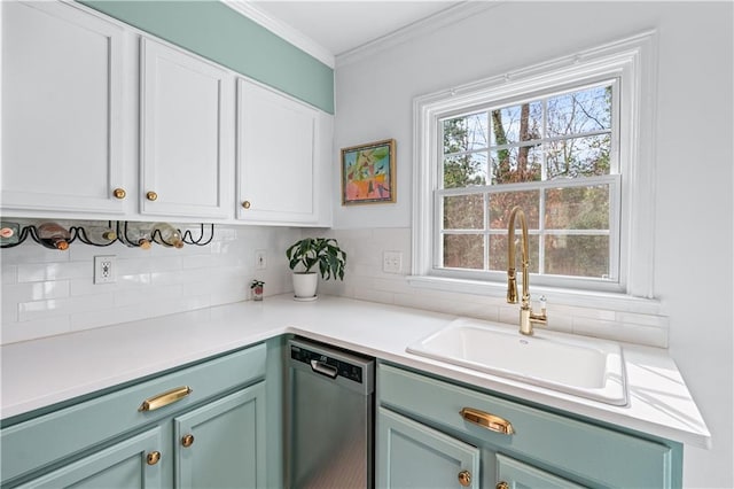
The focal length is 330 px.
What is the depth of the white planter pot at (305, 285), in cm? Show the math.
Endpoints: (304, 272), (304, 299)
Real span ≈ 16.3 cm
Span in pixels = 299 - 272 = 27 px
Depth = focal length * real span / span in pixels = 330 * 16.3 / 27 = 199.2 cm
